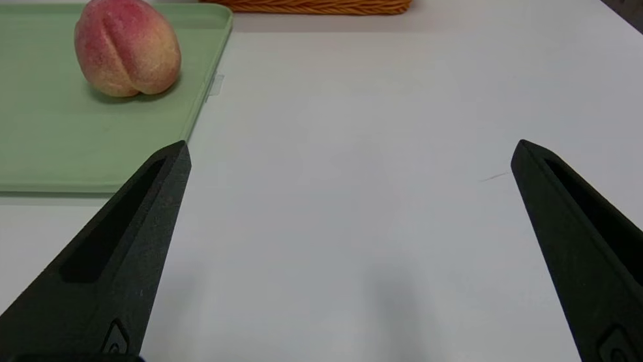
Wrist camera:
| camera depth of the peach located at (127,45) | 282 millimeters |
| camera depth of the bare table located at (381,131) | 302 millimeters |
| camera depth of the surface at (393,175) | 269 millimeters |
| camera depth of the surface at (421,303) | 206 millimeters |
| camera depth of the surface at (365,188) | 261 millimeters |
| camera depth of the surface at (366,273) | 218 millimeters |
